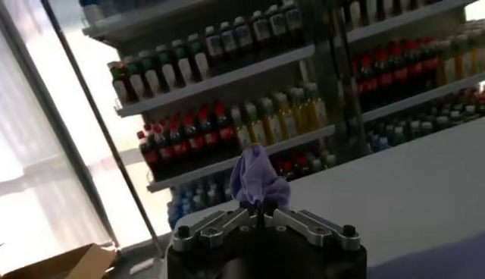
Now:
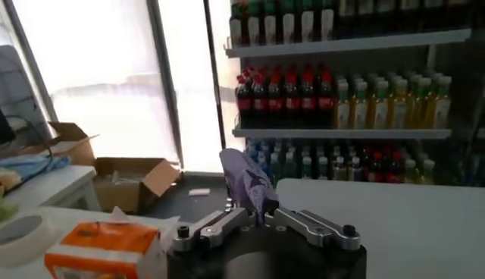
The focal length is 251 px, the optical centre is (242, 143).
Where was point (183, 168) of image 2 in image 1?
[118, 246]
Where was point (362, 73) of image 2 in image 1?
[251, 98]
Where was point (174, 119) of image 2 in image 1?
[93, 196]
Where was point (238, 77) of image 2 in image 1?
[138, 133]
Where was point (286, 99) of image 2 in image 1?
[189, 140]
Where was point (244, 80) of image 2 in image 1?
[144, 134]
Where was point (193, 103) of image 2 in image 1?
[110, 173]
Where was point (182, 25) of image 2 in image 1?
[75, 99]
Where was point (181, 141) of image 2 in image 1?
[108, 217]
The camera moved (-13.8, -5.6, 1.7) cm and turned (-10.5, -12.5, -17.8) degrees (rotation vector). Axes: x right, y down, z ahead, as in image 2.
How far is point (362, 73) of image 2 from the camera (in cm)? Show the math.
Same point in image 1: (251, 98)
Lens distortion: small
Corrected for the turn = (251, 98) rotated by (10.5, 12.5, 17.8) degrees = (331, 61)
Parallax in x = 331 - 362 = -31 px
Pixels from centre = 331 - 242 = 89 px
Depth = (focal length * move right - pixels from centre * move ahead) / parallax = (251 * (-13.8) - 89 * 1.7) / (-31) = (-3463.8 - 151.3) / (-31) = -3615.1 / (-31) = 116.6 cm
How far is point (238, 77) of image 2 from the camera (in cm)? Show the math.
Same point in image 1: (138, 133)
Lens distortion: small
Corrected for the turn = (138, 133) rotated by (10.5, 12.5, 17.8) degrees = (209, 66)
Parallax in x = 209 - 238 = -29 px
Pixels from centre = 209 - 242 = -33 px
Depth = (focal length * move right - pixels from centre * move ahead) / parallax = (251 * (-13.8) - (-33) * 1.7) / (-29) = (-3463.8 - (-56.1)) / (-29) = -3407.7 / (-29) = 117.5 cm
